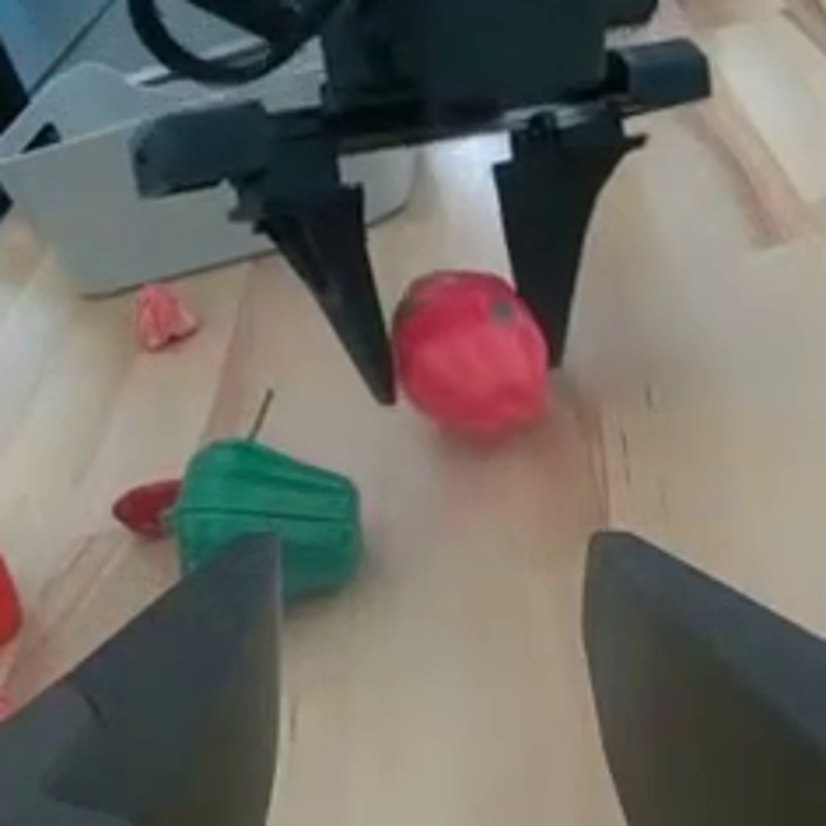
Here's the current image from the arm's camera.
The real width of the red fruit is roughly five centimetres.
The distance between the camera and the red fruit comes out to thirty-four centimetres.
